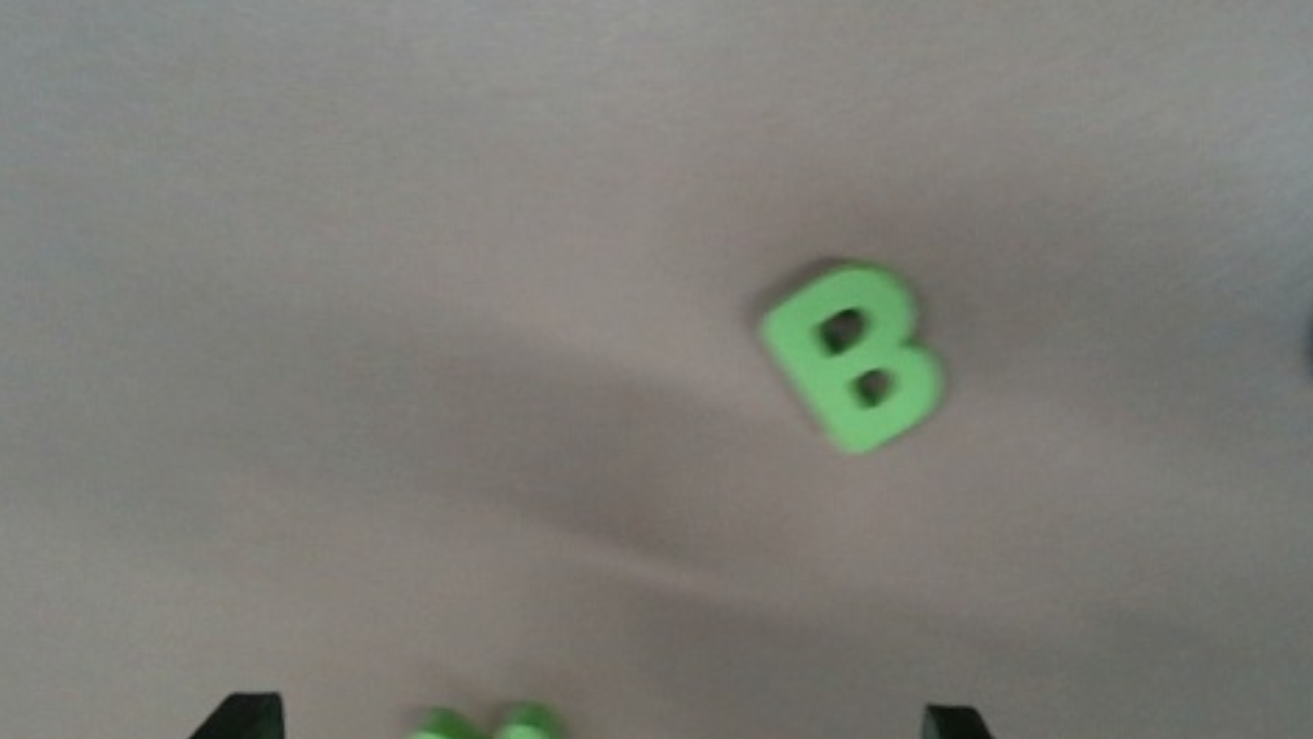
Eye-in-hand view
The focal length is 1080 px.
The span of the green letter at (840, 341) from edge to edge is 0.024m.
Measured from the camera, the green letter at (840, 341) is 0.198m away.
